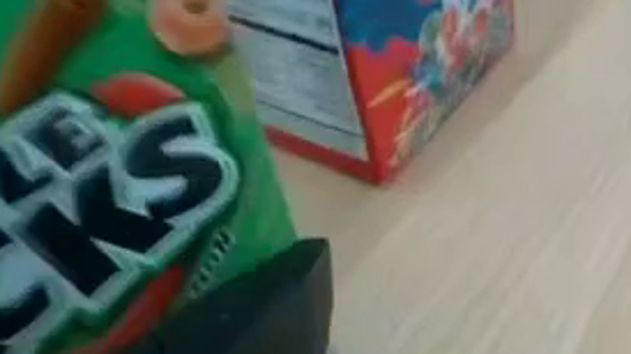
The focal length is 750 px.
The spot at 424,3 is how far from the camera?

0.172 m

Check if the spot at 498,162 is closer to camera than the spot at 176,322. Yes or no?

No

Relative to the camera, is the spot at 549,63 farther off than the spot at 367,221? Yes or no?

Yes

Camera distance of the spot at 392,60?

0.170 m

